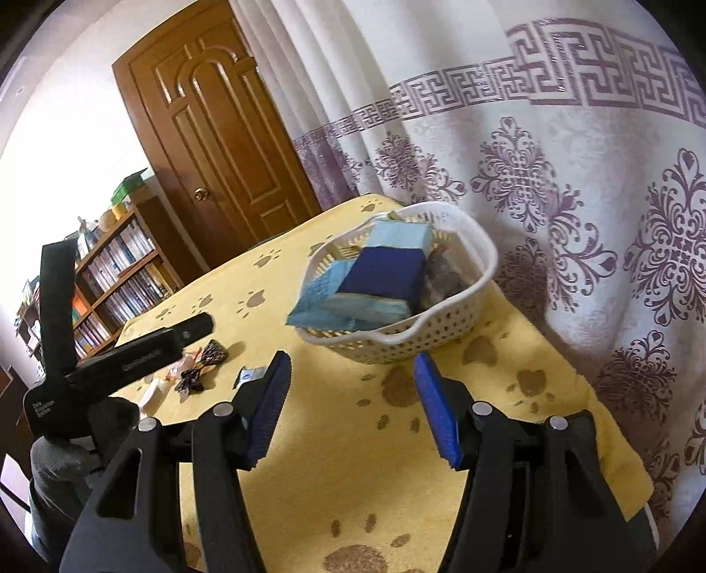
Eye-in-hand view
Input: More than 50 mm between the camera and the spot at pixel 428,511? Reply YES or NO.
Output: YES.
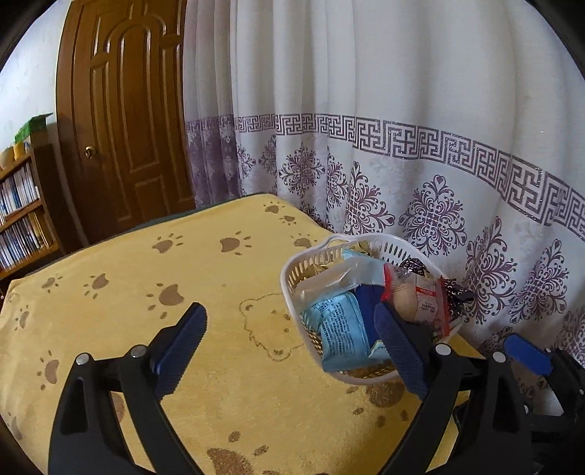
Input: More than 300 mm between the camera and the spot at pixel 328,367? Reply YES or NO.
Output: NO.
